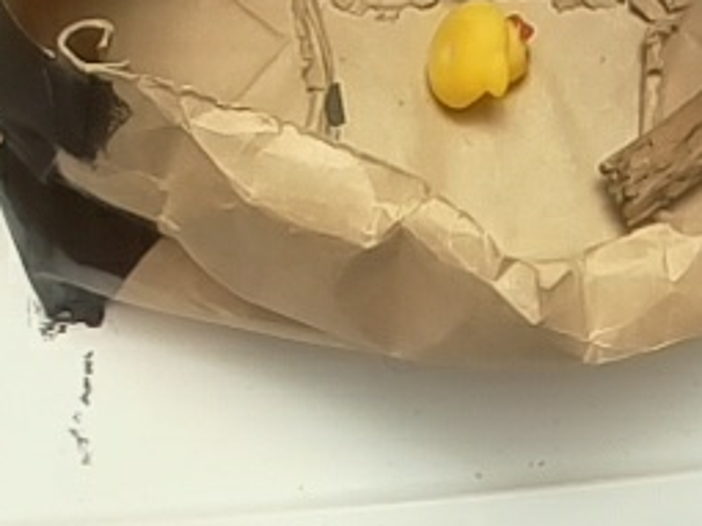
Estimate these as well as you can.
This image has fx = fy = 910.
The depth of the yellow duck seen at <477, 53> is 27.4 cm.
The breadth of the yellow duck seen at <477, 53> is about 2.8 cm.
